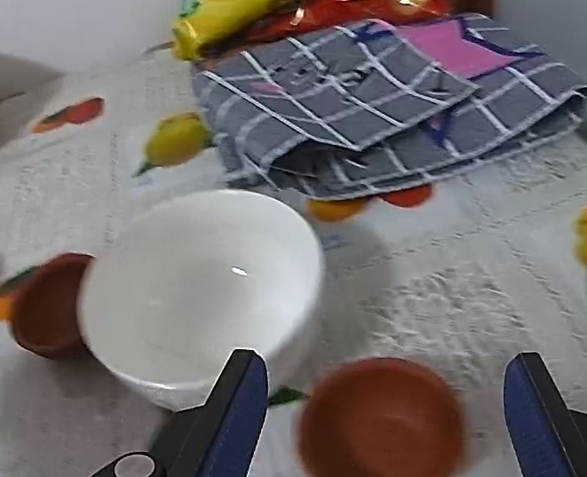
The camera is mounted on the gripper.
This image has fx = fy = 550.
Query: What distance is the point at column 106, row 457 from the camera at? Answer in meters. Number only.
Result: 0.258
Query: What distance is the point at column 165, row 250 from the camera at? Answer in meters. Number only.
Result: 0.297
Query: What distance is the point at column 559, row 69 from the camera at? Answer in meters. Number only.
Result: 0.350
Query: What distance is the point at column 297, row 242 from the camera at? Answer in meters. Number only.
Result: 0.272
